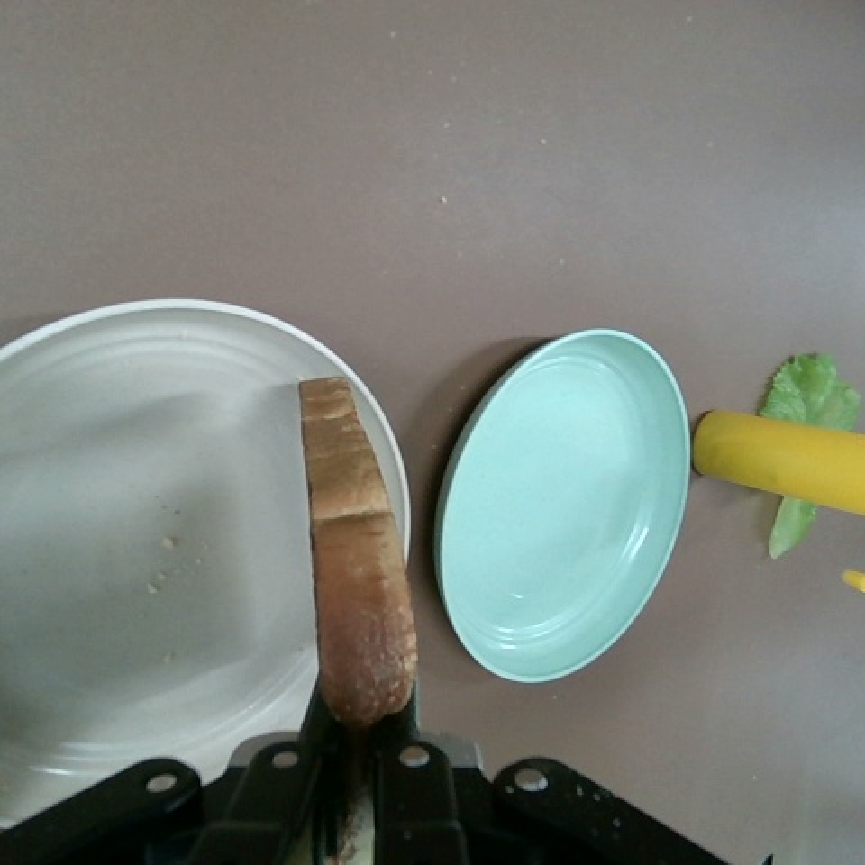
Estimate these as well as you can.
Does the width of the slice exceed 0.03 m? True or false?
False
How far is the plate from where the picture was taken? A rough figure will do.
About 0.25 m
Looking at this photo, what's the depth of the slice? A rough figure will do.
About 0.13 m
